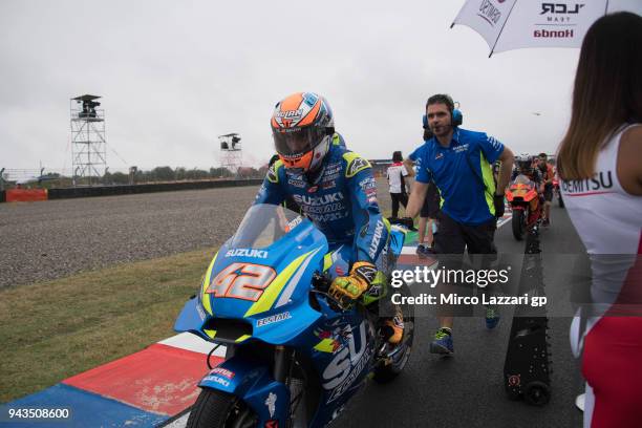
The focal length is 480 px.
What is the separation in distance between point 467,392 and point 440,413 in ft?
1.38

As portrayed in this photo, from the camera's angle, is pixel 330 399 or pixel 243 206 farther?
pixel 243 206

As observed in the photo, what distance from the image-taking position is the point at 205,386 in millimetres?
2041

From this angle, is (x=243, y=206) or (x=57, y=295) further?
(x=243, y=206)

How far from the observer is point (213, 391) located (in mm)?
2043

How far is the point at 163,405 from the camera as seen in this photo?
11.1 ft

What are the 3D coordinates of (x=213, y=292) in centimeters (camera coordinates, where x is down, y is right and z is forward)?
(36, -49, 221)

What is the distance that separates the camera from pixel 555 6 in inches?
158

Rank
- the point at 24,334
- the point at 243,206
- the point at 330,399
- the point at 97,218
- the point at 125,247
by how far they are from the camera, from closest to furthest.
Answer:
the point at 330,399 < the point at 24,334 < the point at 125,247 < the point at 97,218 < the point at 243,206

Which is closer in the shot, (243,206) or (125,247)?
(125,247)

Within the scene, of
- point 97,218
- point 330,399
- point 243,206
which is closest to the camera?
point 330,399

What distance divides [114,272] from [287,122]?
5.85 m

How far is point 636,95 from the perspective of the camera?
4.99ft

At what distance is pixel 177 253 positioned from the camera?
9.83 metres

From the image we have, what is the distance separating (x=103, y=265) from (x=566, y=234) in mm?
9911

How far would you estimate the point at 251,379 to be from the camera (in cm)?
211

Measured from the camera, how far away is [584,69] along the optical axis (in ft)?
5.40

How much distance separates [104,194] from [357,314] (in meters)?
33.9

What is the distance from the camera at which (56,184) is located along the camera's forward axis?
125 ft

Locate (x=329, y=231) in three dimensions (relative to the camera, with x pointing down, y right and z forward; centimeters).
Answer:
(13, 7, 362)

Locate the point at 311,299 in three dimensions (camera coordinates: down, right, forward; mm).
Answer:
(412, -48, 2338)

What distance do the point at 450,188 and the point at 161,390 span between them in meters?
2.99

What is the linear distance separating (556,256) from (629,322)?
756 cm
